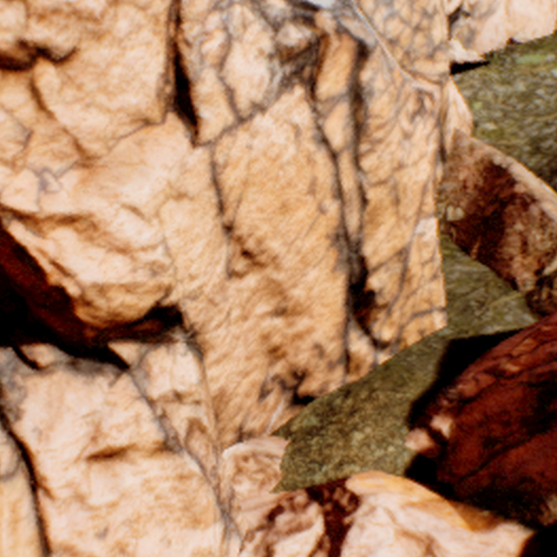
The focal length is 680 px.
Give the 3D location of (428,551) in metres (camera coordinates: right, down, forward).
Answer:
(3.49, 6.47, 16.42)

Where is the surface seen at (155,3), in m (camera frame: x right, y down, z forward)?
(-2.63, -5.79, 14.07)

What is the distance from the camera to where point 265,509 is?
684 inches

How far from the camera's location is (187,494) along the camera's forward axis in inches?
606

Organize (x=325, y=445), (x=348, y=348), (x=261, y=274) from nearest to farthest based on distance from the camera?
(x=261, y=274)
(x=325, y=445)
(x=348, y=348)

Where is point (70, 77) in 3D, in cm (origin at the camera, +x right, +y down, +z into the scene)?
(-426, -409, 1346)

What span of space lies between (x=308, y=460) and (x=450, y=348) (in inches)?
280

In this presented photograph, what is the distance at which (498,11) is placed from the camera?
4039 cm

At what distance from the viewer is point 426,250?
22.7 m

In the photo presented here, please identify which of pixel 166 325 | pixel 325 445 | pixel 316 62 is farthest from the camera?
pixel 325 445

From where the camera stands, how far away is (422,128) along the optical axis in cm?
2035

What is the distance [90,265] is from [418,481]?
11296 mm

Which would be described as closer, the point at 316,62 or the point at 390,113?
the point at 316,62

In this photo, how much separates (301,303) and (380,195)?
381 centimetres

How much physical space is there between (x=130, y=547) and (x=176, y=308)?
541cm

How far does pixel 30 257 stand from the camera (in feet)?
44.3

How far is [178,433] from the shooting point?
15.6 m

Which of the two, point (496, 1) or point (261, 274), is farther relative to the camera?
point (496, 1)

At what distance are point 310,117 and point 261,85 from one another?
1.83 meters

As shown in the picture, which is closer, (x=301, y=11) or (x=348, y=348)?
(x=301, y=11)

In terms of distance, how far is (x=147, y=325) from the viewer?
49.1 ft

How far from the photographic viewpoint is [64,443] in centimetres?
1473

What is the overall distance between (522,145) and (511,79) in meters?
6.39
